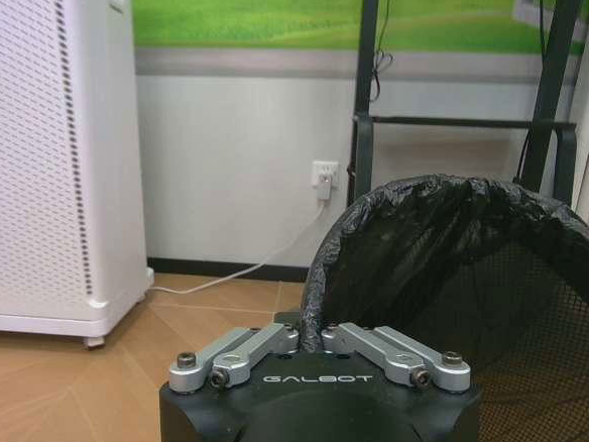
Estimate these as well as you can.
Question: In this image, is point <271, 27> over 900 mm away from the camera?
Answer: yes

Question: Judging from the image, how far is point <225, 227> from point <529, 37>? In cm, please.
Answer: ~112.9 cm

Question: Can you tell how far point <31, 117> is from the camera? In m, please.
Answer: ~0.821 m

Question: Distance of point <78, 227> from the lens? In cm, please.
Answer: ~87.6 cm

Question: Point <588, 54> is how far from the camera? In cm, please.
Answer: ~113.2 cm

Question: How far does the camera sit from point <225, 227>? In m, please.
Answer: ~1.418 m

